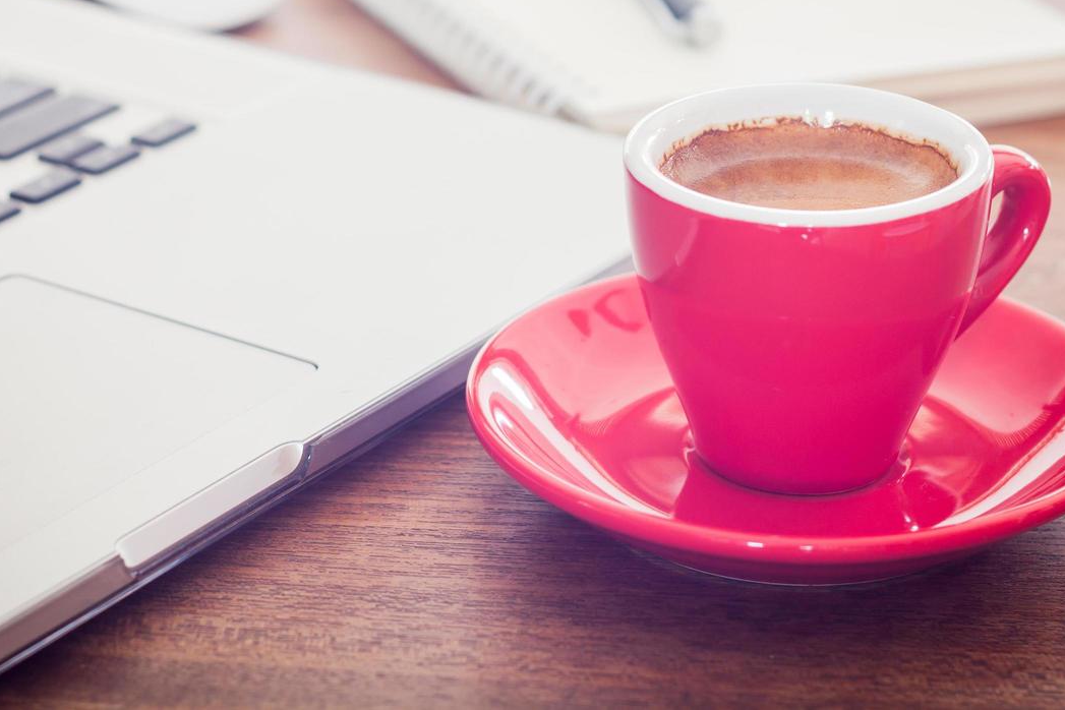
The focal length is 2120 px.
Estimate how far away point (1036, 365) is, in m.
0.376
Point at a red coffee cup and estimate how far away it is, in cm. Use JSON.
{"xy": [819, 287], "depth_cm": 34.2}
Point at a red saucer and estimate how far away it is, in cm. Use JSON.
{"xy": [683, 513], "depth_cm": 35.4}
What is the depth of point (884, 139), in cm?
36.4
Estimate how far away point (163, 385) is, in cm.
37.1
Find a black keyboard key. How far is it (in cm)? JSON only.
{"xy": [36, 126], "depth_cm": 45.2}
